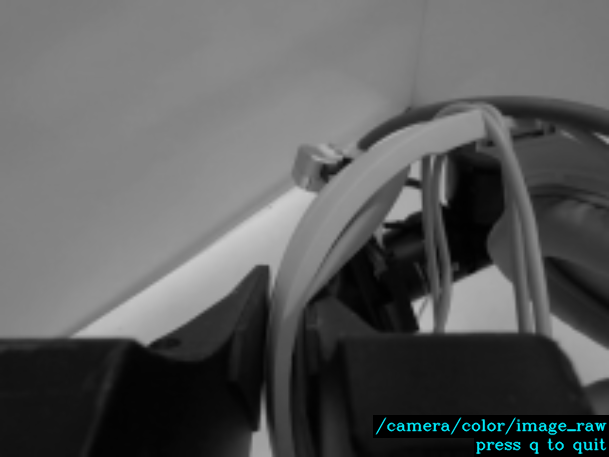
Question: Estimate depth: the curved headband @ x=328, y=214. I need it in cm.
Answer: 10.4

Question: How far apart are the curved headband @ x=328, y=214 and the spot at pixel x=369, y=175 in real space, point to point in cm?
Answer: 1.7

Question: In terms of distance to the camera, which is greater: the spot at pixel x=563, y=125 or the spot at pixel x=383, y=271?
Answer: spot at pixel x=383, y=271

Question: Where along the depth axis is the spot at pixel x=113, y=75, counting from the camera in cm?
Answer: 46.0

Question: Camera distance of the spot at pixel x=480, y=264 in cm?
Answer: 25.7

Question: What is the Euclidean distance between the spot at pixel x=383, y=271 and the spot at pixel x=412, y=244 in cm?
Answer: 3.7

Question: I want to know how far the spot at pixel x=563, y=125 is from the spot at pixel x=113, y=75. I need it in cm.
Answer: 49.4

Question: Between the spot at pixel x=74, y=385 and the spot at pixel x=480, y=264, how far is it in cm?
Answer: 26.6

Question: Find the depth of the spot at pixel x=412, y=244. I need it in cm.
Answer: 26.2

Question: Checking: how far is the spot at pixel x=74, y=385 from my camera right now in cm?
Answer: 3.1

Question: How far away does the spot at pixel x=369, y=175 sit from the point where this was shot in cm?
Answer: 10.8

